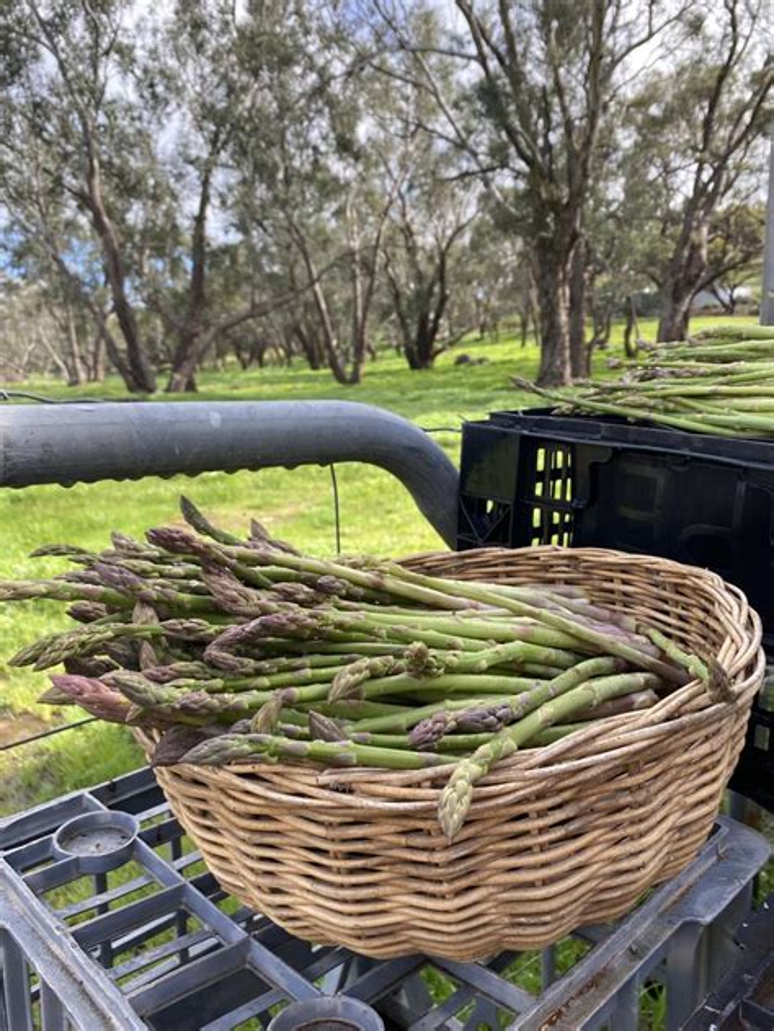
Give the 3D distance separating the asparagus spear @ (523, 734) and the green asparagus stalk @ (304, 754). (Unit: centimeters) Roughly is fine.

14 cm.

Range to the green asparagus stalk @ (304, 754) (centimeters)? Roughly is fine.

74 cm.

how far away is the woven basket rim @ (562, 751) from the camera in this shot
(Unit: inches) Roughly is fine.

30 in.

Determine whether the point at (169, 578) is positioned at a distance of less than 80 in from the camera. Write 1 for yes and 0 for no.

1

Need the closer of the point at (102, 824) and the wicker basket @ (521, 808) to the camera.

The wicker basket @ (521, 808).

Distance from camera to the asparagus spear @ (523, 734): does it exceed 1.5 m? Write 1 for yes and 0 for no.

0

